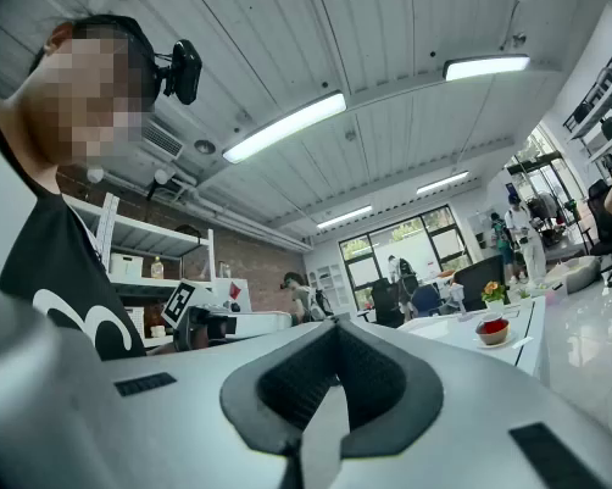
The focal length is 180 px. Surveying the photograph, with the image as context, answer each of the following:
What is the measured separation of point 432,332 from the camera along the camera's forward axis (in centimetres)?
71.9

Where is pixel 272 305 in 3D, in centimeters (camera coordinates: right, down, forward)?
(-63.9, 113.9, 341.4)

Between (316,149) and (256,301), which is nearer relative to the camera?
(316,149)

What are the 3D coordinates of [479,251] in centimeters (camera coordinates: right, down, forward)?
(403.4, 25.7, 318.8)

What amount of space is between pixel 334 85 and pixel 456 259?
14.547ft

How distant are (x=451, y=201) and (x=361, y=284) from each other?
318.4 centimetres

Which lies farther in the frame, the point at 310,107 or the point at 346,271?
the point at 346,271

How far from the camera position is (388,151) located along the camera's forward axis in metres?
2.42

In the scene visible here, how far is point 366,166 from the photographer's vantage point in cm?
270.2

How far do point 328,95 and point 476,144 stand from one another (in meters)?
3.30

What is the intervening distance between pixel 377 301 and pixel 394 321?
0.41 meters

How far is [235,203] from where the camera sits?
117.70 inches

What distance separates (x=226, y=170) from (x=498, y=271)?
112.33 inches

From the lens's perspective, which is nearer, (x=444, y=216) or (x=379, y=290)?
(x=379, y=290)

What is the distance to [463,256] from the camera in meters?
3.46

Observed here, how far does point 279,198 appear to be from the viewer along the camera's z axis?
3130 mm

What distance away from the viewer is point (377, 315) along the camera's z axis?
8.528ft

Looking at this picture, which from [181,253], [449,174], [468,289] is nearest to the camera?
[468,289]

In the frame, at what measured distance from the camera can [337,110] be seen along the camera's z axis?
4.252 ft

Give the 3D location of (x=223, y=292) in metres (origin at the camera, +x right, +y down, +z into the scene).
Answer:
(-0.839, 0.484, 1.823)

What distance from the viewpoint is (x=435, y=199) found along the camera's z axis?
3889 mm

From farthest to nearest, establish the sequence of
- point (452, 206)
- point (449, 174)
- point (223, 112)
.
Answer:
point (452, 206) → point (449, 174) → point (223, 112)

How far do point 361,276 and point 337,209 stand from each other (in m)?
1.75
